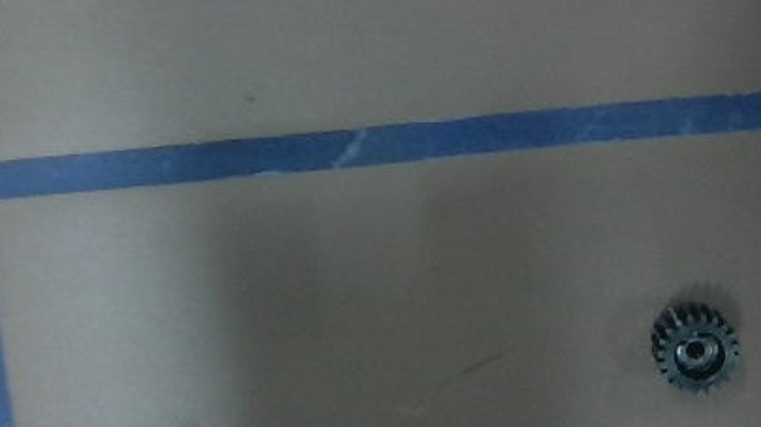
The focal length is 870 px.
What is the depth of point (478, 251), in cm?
23.2
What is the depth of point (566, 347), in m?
0.236
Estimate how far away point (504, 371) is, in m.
0.237
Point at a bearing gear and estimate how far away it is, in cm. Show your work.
Location: (698, 350)
Edge pixels: (696, 303), (696, 392)
Size in pixels = 392 - 303 = 89 px
Real size ≈ 2.4 cm
Distance from the camera = focal length × real size / size in pixels = 870 × 2.4 / 89 = 23.5 cm
